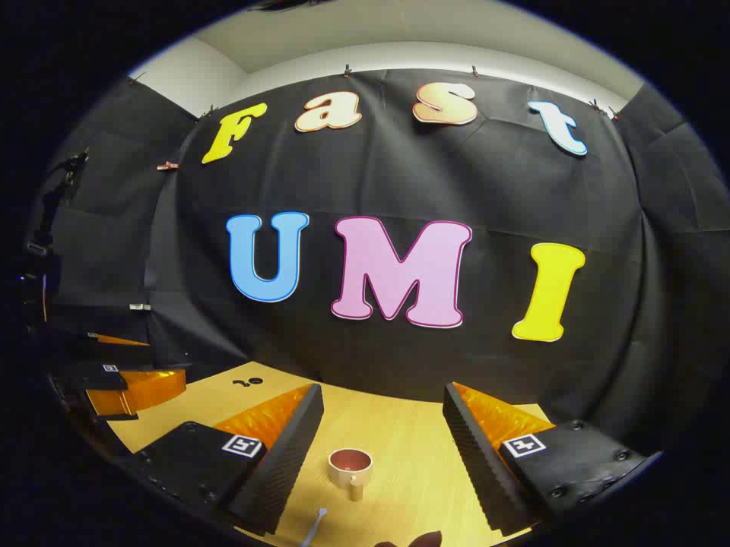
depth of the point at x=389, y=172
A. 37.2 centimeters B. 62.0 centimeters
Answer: B.
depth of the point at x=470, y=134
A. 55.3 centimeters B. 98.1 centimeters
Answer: A.
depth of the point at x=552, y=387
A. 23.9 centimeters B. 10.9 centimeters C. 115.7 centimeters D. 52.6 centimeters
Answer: D.
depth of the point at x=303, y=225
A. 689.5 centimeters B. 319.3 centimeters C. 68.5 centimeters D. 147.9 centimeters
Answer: C.
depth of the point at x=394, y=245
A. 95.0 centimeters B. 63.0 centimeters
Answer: B.
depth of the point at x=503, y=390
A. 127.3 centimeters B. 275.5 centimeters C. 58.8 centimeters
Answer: C.
